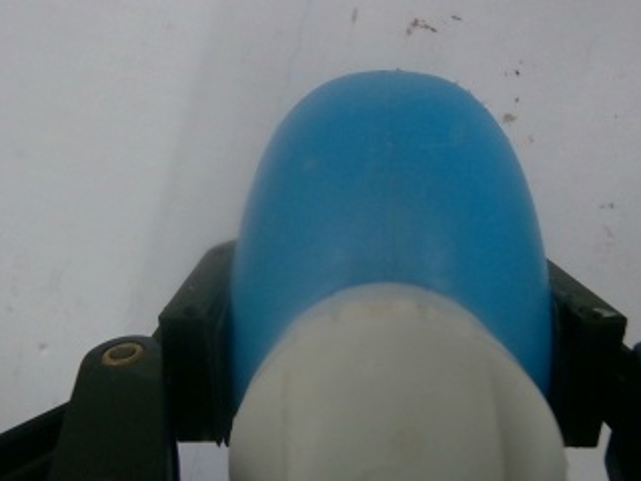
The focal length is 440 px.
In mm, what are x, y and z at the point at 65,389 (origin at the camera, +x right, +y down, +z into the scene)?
(-163, 96, 278)

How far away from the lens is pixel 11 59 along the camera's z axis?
25.2cm

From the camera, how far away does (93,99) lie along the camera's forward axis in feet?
0.818

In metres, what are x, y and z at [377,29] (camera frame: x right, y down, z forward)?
(0.030, -0.109, 0.224)

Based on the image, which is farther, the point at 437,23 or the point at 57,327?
the point at 57,327

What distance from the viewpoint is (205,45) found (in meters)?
0.237

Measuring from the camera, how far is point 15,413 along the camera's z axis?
0.285 metres

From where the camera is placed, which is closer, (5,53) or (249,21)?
(249,21)

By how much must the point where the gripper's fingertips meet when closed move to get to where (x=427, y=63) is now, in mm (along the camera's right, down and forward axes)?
(44, -99, 109)

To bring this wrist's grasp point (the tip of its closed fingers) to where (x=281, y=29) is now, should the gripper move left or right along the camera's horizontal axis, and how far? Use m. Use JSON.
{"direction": "left", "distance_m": 0.031}

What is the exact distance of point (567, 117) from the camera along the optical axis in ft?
0.713

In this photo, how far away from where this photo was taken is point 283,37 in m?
0.231

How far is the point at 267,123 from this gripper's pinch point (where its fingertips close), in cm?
14.9

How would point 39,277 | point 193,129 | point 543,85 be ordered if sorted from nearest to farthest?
point 543,85 → point 193,129 → point 39,277

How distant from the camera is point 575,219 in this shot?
22.3cm

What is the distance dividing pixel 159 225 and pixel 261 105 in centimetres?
9.1

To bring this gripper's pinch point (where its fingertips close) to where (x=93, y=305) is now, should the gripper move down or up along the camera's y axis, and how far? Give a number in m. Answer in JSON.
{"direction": "down", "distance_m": 0.032}

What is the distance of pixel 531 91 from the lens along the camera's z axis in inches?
8.58

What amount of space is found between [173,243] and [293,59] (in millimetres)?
124

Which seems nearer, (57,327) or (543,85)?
(543,85)

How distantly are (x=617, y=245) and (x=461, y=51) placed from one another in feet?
0.422

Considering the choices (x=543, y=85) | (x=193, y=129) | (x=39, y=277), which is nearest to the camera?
(x=543, y=85)

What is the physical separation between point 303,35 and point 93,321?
209 millimetres

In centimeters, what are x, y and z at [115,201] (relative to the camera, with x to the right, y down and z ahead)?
(-12.0, -2.3, 25.5)

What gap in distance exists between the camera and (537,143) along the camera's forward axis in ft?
0.724

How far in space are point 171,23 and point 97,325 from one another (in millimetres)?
183

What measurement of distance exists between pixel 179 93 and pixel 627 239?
251 mm
